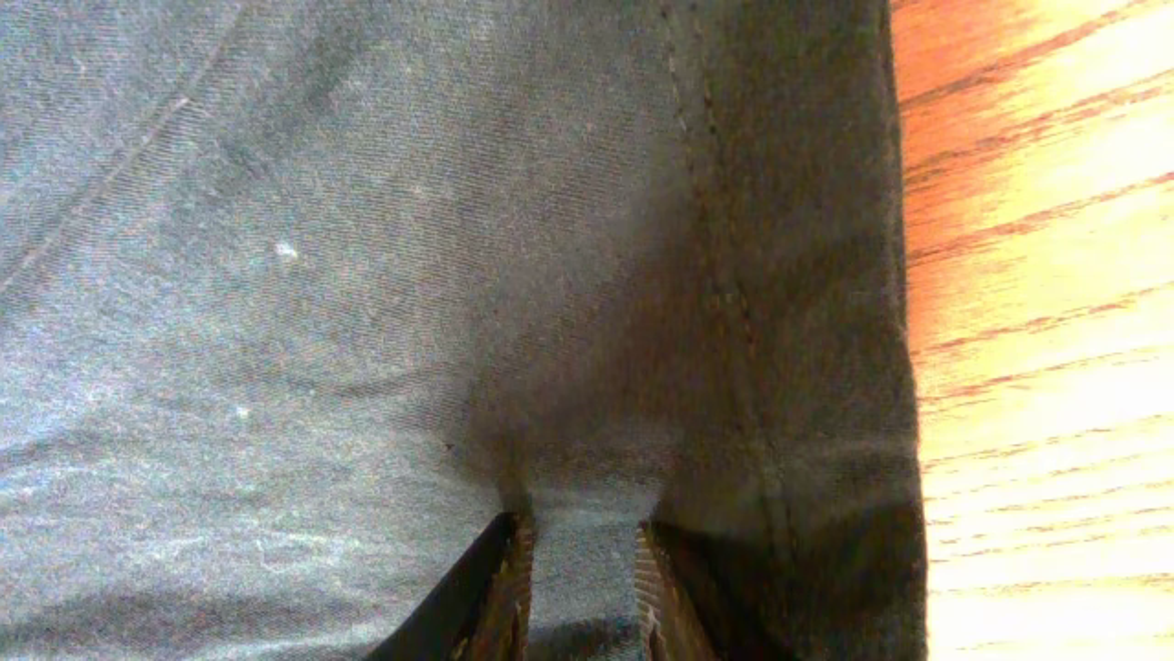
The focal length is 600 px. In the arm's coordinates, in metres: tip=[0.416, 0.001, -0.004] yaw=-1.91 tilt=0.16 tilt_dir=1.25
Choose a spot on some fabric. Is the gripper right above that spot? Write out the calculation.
Fabric: pixel (450, 256)
Going straight down, the gripper lands at: (583, 534)
Gap right in the picture ≈ -0.018 m
Gap up in the picture ≈ 0.046 m
Picture right, in the arm's axes = (cos(yaw), sin(yaw)) = (cos(-1.91), sin(-1.91)) = (-0.333, -0.943)
Picture up, in the arm's axes = (-sin(yaw), cos(yaw)) = (0.943, -0.333)
Move = gap right * picture right + gap up * picture up = -0.018 * (-0.333, -0.943) + 0.046 * (0.943, -0.333) = (0.049, 0.002) m
Goal = tip + move = (0.416, 0.001) + (0.049, 0.002) = (0.465, 0.003) m
Length of the move = sqrt(0.049^2 + 0.002^2) = 0.049 m
Lined up (within 0.02 m)? 0.049 >= 0.02, so no
